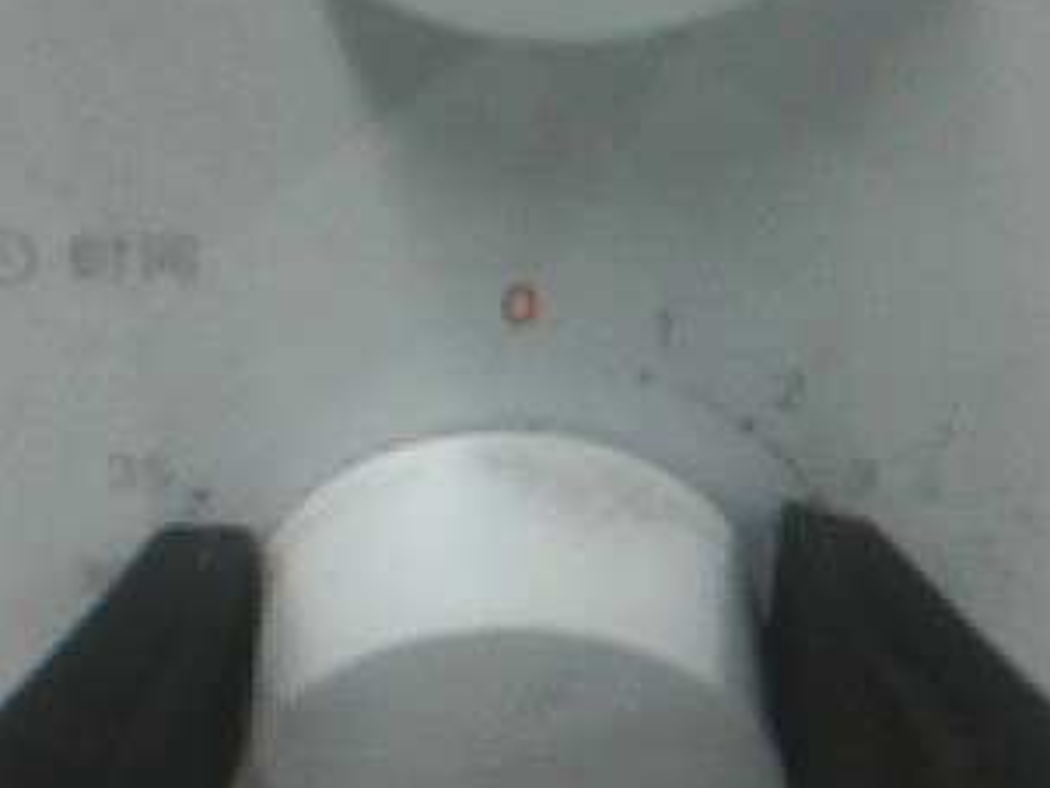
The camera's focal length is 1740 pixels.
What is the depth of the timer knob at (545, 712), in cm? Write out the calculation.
Real span ≈ 3.1 cm
Endpoints: (257, 712), (761, 712)
Span in pixels = 761 - 257 = 504 px
Distance from the camera = focal length · real span / span in pixels = 1740 · 3.1 / 504 = 10.7 cm
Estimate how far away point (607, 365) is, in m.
0.11
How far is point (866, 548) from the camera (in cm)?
11.0
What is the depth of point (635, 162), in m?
0.11
